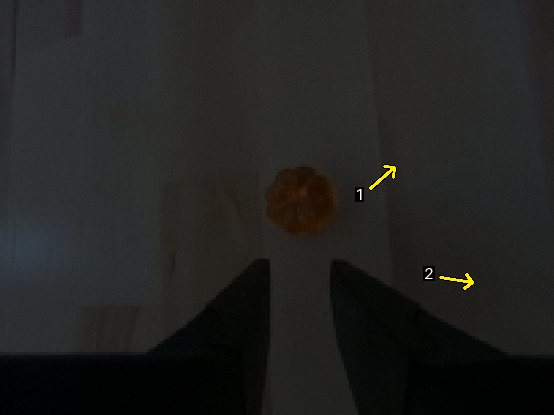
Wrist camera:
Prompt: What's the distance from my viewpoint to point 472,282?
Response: 11.3 cm.

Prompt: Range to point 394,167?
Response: 12.4 cm.

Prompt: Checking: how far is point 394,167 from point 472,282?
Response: 4.2 cm.

